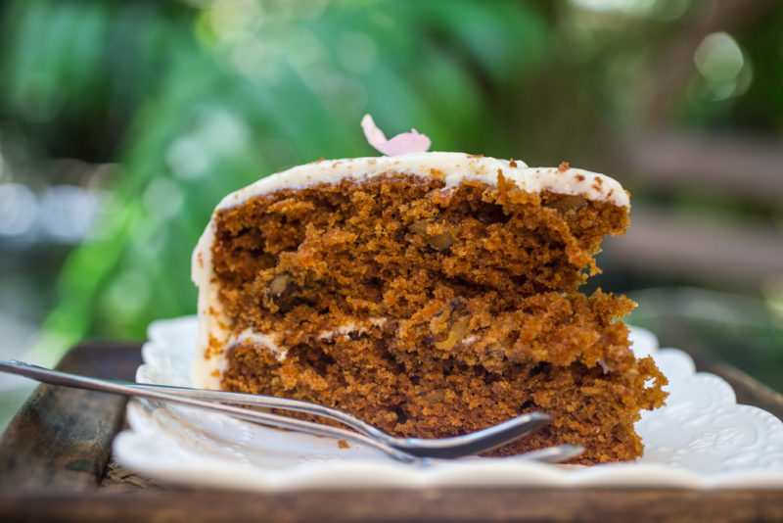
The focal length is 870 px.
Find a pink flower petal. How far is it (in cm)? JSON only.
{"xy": [394, 142], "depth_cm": 21.2}
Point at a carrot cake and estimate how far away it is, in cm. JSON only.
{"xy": [428, 297], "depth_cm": 20.5}
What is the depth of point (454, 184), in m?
0.200
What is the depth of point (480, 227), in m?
0.200
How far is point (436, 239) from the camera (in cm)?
20.2
